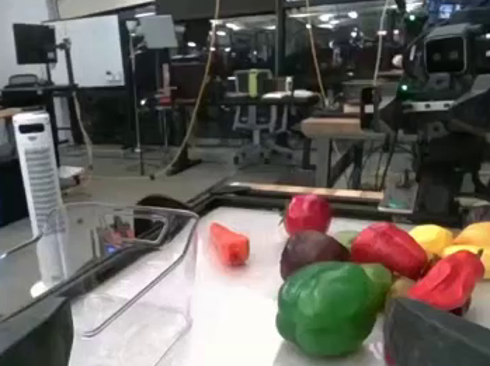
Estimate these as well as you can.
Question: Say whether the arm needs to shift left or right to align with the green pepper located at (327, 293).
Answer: Right.

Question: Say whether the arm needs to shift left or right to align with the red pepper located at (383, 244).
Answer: Right.

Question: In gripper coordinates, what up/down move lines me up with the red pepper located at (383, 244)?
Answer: Down by 0.114 metres.

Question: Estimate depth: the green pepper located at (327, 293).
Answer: Approximately 0.364 metres.

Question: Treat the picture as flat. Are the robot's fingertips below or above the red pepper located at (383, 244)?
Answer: Below.

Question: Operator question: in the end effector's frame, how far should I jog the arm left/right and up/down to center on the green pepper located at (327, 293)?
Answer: Right by 0.102 metres, then down by 0.109 metres.

